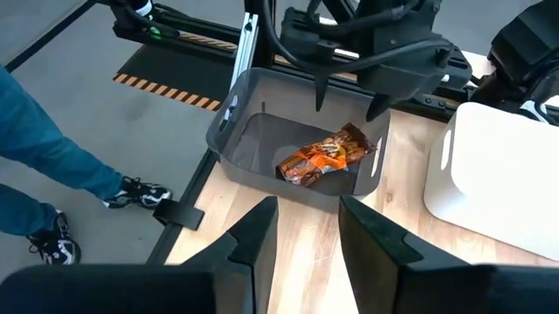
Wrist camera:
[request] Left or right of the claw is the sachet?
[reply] right
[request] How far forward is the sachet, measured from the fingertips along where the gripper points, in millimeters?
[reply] 227 mm
